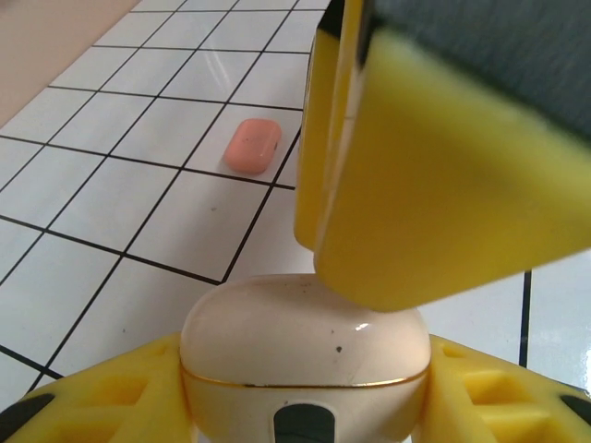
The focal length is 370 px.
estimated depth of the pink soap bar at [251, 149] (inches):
13
